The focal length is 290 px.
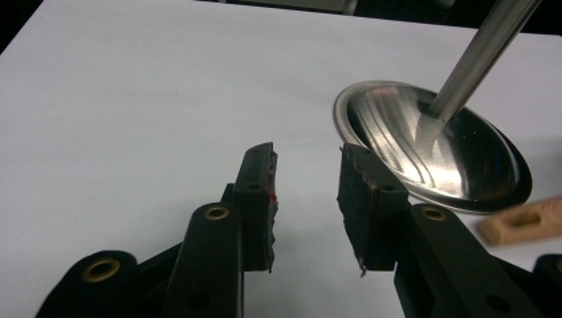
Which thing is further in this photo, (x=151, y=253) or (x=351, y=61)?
(x=351, y=61)

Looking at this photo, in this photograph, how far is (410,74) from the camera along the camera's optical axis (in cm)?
29.4

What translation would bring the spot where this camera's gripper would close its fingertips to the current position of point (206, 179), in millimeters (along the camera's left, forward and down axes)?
(50, 41, 9)

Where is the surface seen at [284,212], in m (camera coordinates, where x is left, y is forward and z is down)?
(-0.002, 0.146, 0.027)

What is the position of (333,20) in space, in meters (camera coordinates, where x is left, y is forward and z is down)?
(-0.068, 0.374, -0.182)

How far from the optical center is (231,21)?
1.023 ft

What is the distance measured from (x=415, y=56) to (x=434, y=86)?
7.1cm

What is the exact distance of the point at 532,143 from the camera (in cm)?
23.7

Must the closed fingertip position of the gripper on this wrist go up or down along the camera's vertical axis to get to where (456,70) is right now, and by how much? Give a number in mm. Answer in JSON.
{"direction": "up", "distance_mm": 58}

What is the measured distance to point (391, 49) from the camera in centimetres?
33.6

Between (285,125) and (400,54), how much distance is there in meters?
0.21

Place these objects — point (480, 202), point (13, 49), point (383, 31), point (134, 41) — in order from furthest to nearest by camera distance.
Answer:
point (383, 31)
point (134, 41)
point (13, 49)
point (480, 202)

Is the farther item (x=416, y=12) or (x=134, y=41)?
(x=416, y=12)

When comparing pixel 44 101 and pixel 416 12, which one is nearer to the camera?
pixel 44 101

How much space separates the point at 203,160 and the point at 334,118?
103 millimetres

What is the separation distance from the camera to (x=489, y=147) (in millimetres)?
205

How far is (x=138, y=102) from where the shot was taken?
187 millimetres

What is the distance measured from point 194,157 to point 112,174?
0.136 ft

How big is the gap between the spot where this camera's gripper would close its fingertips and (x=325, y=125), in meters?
0.10

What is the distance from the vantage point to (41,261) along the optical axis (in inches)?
4.34

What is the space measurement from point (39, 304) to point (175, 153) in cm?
8.6

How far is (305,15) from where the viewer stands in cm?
36.9

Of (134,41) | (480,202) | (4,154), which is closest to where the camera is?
(4,154)

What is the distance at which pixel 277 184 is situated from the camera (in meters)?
0.16

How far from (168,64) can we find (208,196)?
5.33 inches

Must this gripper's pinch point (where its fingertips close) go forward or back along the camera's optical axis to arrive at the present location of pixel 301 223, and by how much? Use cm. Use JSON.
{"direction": "forward", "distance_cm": 3.2}

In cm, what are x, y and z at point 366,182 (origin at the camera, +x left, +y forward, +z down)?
(-2.3, 7.9, 0.6)
